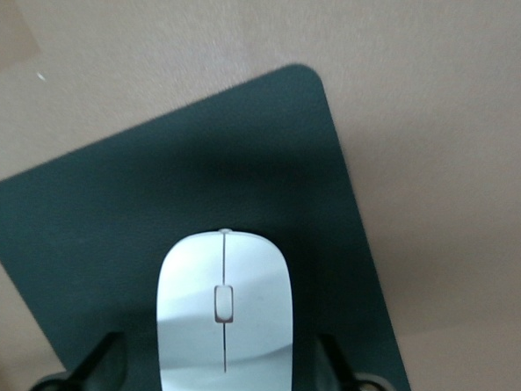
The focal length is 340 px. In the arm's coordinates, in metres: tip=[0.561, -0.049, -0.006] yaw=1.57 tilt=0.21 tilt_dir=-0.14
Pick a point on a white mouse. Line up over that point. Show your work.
White mouse: pixel (223, 317)
Where the gripper would land: (221, 343)
Error right in the image ~ 0.003 m
Error up in the image ~ 0.023 m
Image right, in the arm's axes = (cos(yaw), sin(yaw)) = (cos(1.57), sin(1.57)) = (0.001, 1.000)
Image up, in the arm's axes = (-sin(yaw), cos(yaw)) = (-1.000, 0.001)
Move = error right * image right + error up * image up = 0.003 * (0.001, 1.000) + 0.023 * (-1.000, 0.001) = (-0.023, 0.003) m
Target = tip + move = (0.561, -0.049) + (-0.023, 0.003) = (0.538, -0.046) m
Length of the move = sqrt((-0.023)**2 + 0.003**2) = 0.023 m
Lined up before moving (within 0.02 m)? 0.023 >= 0.02, so no
